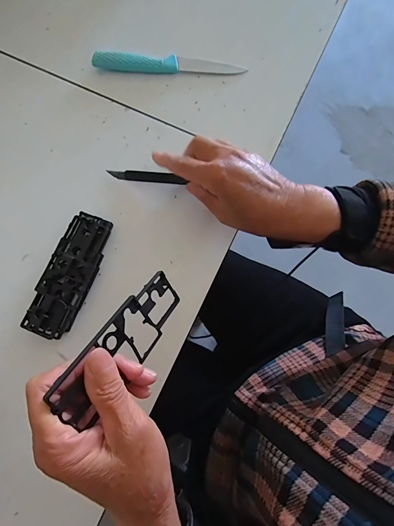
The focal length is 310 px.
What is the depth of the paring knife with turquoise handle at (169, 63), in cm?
36.8
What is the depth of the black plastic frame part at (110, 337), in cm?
22.0
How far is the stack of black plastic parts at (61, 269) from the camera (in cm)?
31.0
